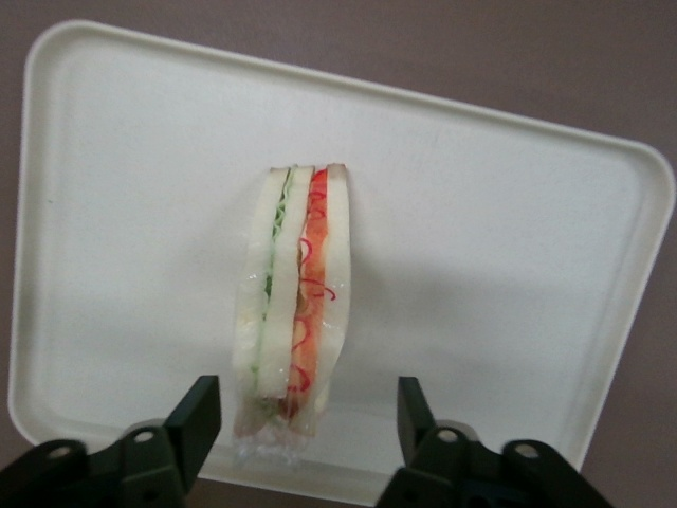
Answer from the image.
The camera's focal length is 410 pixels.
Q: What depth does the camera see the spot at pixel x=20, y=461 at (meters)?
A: About 0.101 meters.
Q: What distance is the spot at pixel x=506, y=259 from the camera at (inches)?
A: About 10.2 inches.
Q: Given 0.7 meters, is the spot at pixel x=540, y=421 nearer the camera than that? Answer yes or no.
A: Yes.
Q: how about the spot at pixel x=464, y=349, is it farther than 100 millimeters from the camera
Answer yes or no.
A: Yes.
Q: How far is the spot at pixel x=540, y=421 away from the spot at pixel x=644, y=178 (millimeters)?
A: About 171 millimeters.
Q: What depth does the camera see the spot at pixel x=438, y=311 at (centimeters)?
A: About 26.5 centimeters.
